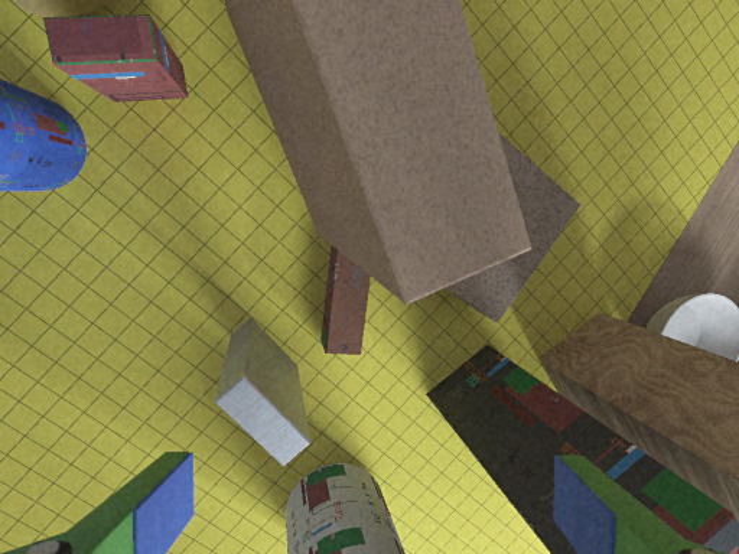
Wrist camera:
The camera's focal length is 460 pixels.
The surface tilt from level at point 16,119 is 90°.
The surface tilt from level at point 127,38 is 0°.
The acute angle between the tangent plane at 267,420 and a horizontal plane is 0°.
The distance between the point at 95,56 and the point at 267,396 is 167 millimetres.
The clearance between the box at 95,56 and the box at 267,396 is 143 millimetres.
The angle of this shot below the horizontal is 74°.
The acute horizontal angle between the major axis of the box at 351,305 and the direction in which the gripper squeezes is 83°.
